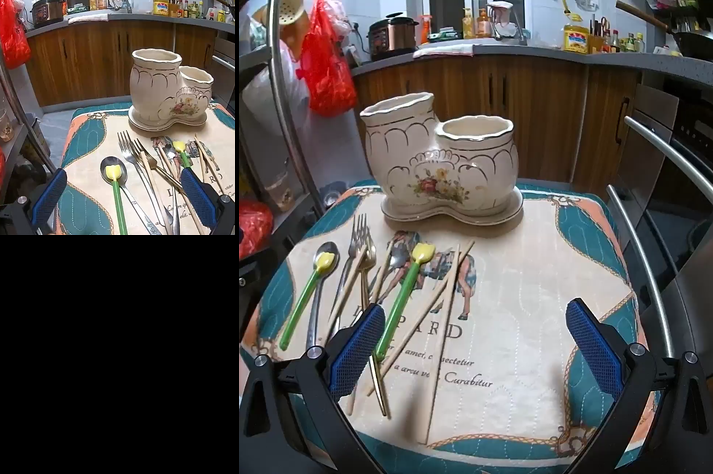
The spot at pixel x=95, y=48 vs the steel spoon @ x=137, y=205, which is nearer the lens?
That would be the steel spoon @ x=137, y=205.

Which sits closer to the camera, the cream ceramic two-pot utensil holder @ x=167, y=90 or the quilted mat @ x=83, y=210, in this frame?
The quilted mat sits closer.

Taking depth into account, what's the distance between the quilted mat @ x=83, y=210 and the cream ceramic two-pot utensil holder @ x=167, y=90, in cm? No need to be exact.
approx 22 centimetres

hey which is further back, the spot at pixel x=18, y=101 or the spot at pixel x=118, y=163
The spot at pixel x=18, y=101, by depth.

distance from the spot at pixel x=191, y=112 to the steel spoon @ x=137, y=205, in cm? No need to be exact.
Straight line: 20 centimetres.

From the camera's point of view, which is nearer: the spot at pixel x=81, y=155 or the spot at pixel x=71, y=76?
The closer one is the spot at pixel x=81, y=155.

